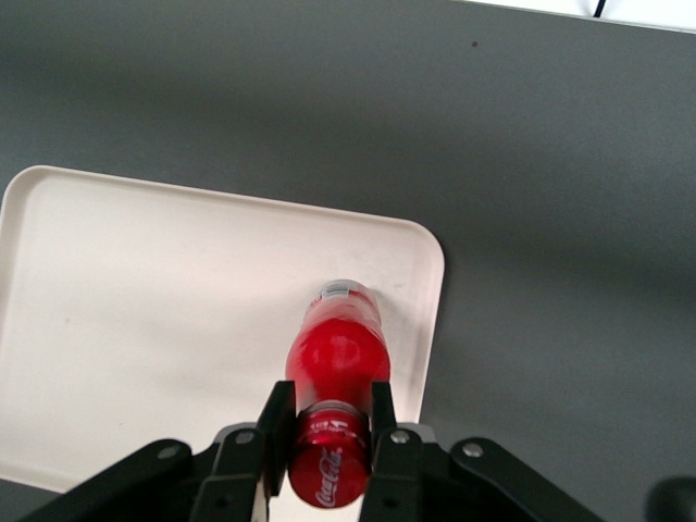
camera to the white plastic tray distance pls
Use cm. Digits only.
35.0
